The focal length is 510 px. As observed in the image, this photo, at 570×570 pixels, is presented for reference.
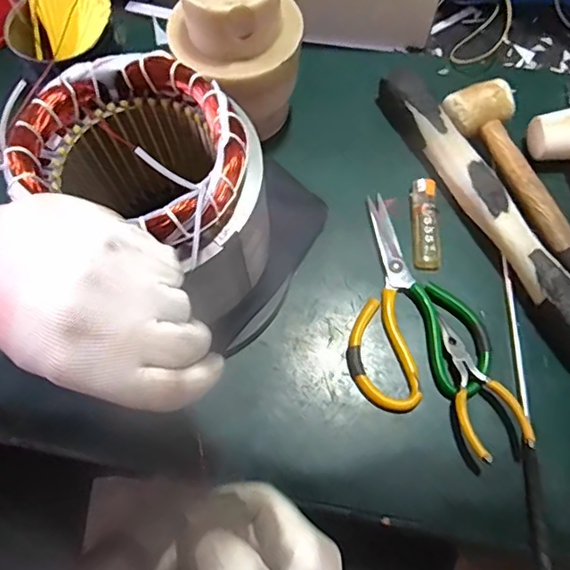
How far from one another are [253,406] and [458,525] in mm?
178

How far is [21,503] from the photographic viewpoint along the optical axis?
0.565m

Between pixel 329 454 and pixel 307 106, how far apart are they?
1.109ft

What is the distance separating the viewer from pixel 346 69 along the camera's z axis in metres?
0.542

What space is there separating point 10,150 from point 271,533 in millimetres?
261

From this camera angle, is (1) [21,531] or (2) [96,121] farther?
(1) [21,531]

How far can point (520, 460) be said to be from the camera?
0.387m

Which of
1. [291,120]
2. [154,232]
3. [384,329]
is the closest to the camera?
[154,232]

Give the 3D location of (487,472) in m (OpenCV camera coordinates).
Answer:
(0.154, 0.143, 0.385)

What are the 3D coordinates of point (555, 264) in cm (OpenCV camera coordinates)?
(21.9, -1.6, 40.9)

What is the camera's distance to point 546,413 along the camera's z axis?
401 millimetres

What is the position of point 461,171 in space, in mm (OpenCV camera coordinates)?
(158, -101, 452)

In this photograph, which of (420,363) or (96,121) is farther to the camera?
(420,363)

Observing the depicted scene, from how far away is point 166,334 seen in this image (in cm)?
24.3

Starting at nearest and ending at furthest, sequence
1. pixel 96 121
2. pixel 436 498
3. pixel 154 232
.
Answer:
pixel 154 232 → pixel 96 121 → pixel 436 498

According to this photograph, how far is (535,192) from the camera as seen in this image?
454mm

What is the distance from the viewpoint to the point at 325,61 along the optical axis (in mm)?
545

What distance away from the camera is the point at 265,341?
0.433m

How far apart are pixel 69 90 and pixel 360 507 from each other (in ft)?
1.161

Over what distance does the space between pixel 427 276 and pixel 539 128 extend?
6.92 inches

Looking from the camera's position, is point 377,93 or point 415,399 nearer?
point 415,399

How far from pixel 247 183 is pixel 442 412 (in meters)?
0.241

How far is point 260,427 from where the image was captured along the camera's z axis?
1.330 ft
